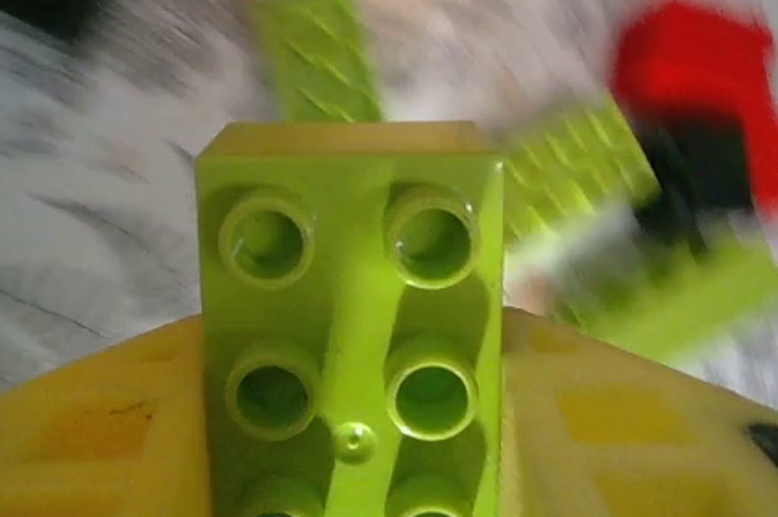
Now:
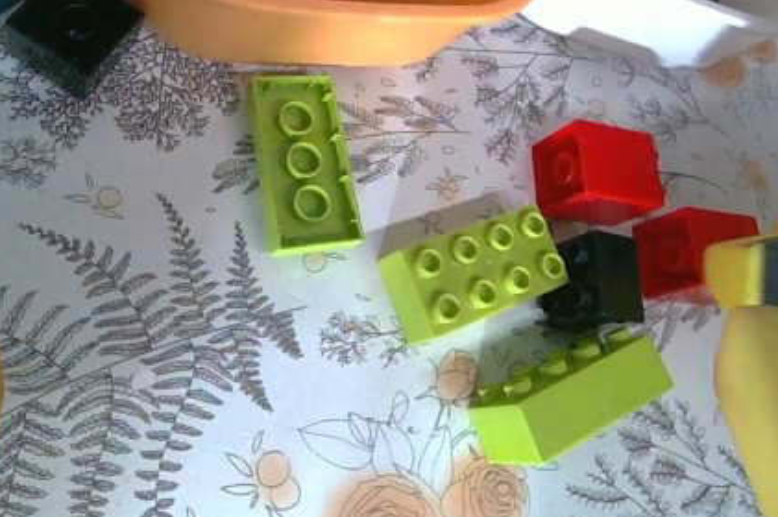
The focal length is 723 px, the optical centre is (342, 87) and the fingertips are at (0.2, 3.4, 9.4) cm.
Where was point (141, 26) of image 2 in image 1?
out of view
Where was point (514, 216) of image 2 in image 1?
[588, 122]
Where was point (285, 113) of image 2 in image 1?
[301, 36]
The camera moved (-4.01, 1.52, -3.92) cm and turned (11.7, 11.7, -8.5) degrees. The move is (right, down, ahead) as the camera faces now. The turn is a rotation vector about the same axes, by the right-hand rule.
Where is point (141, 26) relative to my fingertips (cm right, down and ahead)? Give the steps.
Match in image 1: out of view, so can't triangulate
Depth by eye ≈ 25.0 cm
Right of the camera = (x - centre x) × depth / focal length = (141 - 342) × 25.0 / 723 = -7.0 cm
Down from the camera = (y - centre y) × depth / focal length = (26 - 87) × 25.0 / 723 = -2.1 cm
Offset = (right, down, depth) - fingertips = (-7.0, -2.1, 25.0) - (0.2, 3.4, 9.4) = (-7.2, -5.5, 15.6) cm
Would the fingertips close on that exact spot? no
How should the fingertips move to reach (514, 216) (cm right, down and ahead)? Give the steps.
Match in image 1: (588, 122)
Lens distortion: small
Corrected for the turn = (588, 122) rotated by (-11.7, -11.7, 8.5) degrees = (419, 294)
Shift in x = 419 - 514 = -95 px
Pixels from centre = 419 - 342 = 77 px
Depth = (focal length × move right - pixels from centre × move ahead) / shift = (723 × (-4.01) - 77 × (-3.92)) / (-95) = (-2899.23 - (-301.84)) / (-95) = -2597.39 / (-95) = 27.3 cm
Right of the camera = (x - centre x) × depth / focal length = (514 - 342) × 27.3 / 723 = 6.5 cm
Down from the camera = (y - centre y) × depth / focal length = (216 - 87) × 27.3 / 723 = 4.9 cm
Offset = (right, down, depth) - fingertips = (6.5, 4.9, 27.3) - (0.2, 3.4, 9.4) = (6.3, 1.5, 17.9) cm
Would the fingertips close on that exact spot? no
